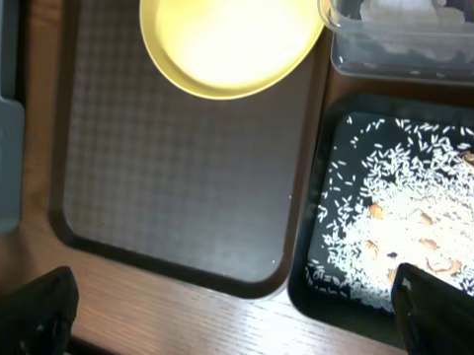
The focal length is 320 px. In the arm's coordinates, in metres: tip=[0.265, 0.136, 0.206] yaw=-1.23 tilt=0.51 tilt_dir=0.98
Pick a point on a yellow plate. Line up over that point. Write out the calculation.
Yellow plate: pixel (227, 44)
Going straight down, the gripper lands at: (301, 210)
Offset right in the picture ≈ -0.073 m
Offset up in the picture ≈ 0.157 m
Picture right, in the arm's axes = (cos(yaw), sin(yaw)) = (cos(-1.23), sin(-1.23)) = (0.334, -0.942)
Picture up, in the arm's axes = (-sin(yaw), cos(yaw)) = (0.942, 0.334)
Move = offset right × picture right + offset up × picture up = -0.073 × (0.334, -0.942) + 0.157 × (0.942, 0.334) = (0.124, 0.121) m
New position = tip + move = (0.265, 0.136) + (0.124, 0.121) = (0.389, 0.257) m
Distance to move = √(0.124² + 0.121²) = 0.173 m
Lined up already (within 0.02 m)? 0.173 ≥ 0.02, so no
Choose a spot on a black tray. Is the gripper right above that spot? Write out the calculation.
Black tray: pixel (342, 312)
Going straight down, the gripper lands at: (301, 210)
Offset right in the picture ≈ 0.035 m
Offset up in the picture ≈ -0.091 m
Picture right, in the arm's axes = (cos(yaw), sin(yaw)) = (cos(-1.23), sin(-1.23)) = (0.334, -0.942)
Picture up, in the arm's axes = (-sin(yaw), cos(yaw)) = (0.942, 0.334)
Move = offset right × picture right + offset up × picture up = 0.035 × (0.334, -0.942) + (-0.091) × (0.942, 0.334) = (-0.074, -0.063) m
New position = tip + move = (0.265, 0.136) + (-0.074, -0.063) = (0.191, 0.073) m
Distance to move = √((-0.074)² + (-0.063)²) = 0.097 m
Lined up (within 0.02 m)? 0.097 ≥ 0.02, so no
